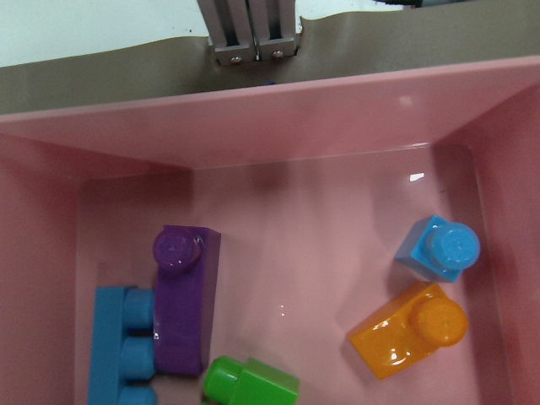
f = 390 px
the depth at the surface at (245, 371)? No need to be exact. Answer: 25cm
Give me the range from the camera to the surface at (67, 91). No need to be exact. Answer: 33cm
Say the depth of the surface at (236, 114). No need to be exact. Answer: 22cm
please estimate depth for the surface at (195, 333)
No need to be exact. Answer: 25cm
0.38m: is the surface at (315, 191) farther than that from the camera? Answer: Nope
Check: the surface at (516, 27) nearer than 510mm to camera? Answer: Yep
